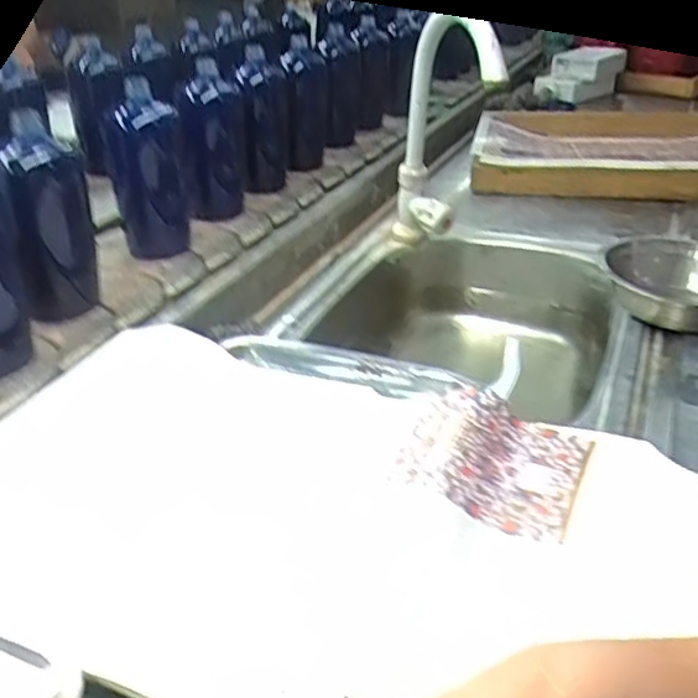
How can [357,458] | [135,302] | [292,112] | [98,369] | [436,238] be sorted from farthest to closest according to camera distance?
1. [292,112]
2. [436,238]
3. [135,302]
4. [98,369]
5. [357,458]

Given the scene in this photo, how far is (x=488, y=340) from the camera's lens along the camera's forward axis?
0.97 m

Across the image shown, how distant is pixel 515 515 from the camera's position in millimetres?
493

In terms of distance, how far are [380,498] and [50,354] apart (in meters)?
0.35

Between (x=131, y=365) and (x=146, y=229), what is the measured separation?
263 millimetres

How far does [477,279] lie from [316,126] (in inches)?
14.85

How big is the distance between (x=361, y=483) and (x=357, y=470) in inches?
0.68

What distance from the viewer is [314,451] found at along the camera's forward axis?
0.60 meters

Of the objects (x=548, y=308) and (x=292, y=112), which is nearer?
(x=548, y=308)

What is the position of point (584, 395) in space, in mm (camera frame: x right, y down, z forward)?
(303, 60, 936)

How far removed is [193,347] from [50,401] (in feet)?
0.45

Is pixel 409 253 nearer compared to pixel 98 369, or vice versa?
pixel 98 369

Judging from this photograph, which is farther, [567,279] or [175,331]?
[567,279]

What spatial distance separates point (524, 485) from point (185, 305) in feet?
1.27

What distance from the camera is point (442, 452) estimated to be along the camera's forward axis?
0.53 metres

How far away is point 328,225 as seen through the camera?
1.01m

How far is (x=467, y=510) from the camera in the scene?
48.9 cm

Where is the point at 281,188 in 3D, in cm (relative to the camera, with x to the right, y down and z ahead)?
(-10.3, -24.5, 111.2)

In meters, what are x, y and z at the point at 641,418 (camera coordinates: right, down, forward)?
(0.240, 0.057, 0.598)

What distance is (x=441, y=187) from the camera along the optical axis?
1143 mm

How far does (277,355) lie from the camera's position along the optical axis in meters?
0.67

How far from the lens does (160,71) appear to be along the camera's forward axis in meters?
1.19

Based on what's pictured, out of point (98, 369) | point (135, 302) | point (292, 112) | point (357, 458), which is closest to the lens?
point (357, 458)
